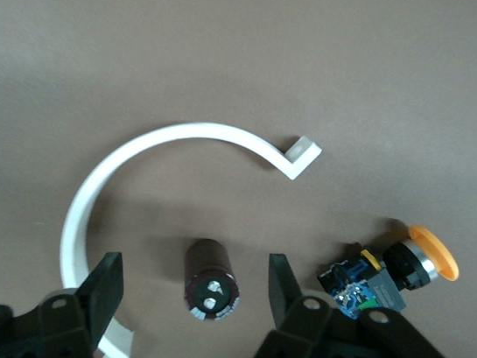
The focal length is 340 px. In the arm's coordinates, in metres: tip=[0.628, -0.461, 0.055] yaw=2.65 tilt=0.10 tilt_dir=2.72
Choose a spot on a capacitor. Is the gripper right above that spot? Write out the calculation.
Capacitor: at (211, 280)
Going straight down, the gripper lands at: (193, 263)
Error right in the picture ≈ 0.010 m
Error up in the picture ≈ -0.005 m
Picture right, in the arm's axes = (cos(yaw), sin(yaw)) = (cos(2.65), sin(2.65)) = (-0.882, 0.472)
Picture up, in the arm's axes = (-sin(yaw), cos(yaw)) = (-0.472, -0.882)
Move = error right × picture right + error up × picture up = 0.010 × (-0.882, 0.472) + (-0.005) × (-0.472, -0.882) = (-0.006, 0.009) m
New position = tip + move = (0.628, -0.461) + (-0.006, 0.009) = (0.622, -0.452) m
Length of the move = √((-0.006)² + 0.009²) = 0.011 m
Lined up (within 0.02 m)? 0.011 < 0.02, so yes
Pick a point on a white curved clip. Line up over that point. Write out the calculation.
White curved clip: at (156, 143)
Going straight down, the gripper lands at: (193, 263)
Error right in the picture ≈ -0.019 m
Error up in the picture ≈ 0.065 m
Picture right, in the arm's axes = (cos(yaw), sin(yaw)) = (cos(2.65), sin(2.65)) = (-0.882, 0.472)
Picture up, in the arm's axes = (-sin(yaw), cos(yaw)) = (-0.472, -0.882)
Move = error right × picture right + error up × picture up = -0.019 × (-0.882, 0.472) + 0.065 × (-0.472, -0.882) = (-0.014, -0.066) m
New position = tip + move = (0.628, -0.461) + (-0.014, -0.066) = (0.614, -0.527) m
Length of the move = √((-0.014)² + (-0.066)²) = 0.067 m
Lined up to begin with (within 0.02 m)? 0.067 ≥ 0.02, so no
